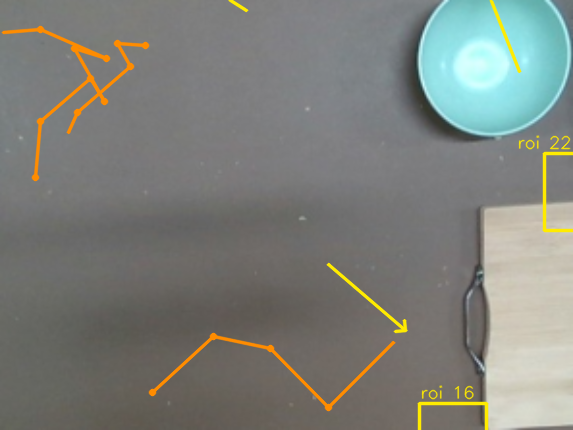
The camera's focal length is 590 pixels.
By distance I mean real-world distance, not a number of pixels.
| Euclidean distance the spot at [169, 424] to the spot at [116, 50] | 15.4 inches |
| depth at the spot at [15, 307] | 25.0 inches |
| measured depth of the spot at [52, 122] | 23.7 inches |
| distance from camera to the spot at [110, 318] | 24.7 inches |
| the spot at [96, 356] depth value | 25.0 inches |
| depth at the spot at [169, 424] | 25.2 inches |
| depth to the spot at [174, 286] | 24.2 inches |
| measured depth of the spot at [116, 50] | 23.1 inches |
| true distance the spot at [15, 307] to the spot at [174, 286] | 6.7 inches |
